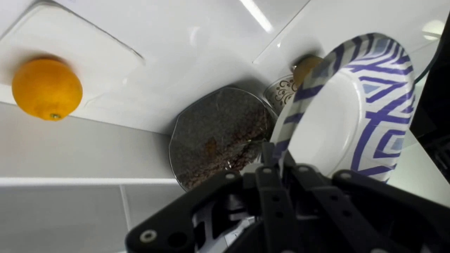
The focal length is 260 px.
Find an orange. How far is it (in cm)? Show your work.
Pixel: (47, 89)
Edge pixels: (37, 116), (57, 60)
Apparent size = sqrt((57 - 37)^2 + (116 - 60)^2) = 59 px
True size ≈ 6.4 cm
Depth = focal length * true size / apparent size = 260 * 6.4 / 59 = 28.2 cm
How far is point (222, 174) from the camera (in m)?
0.123
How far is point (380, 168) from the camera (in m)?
0.205
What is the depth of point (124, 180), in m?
0.405
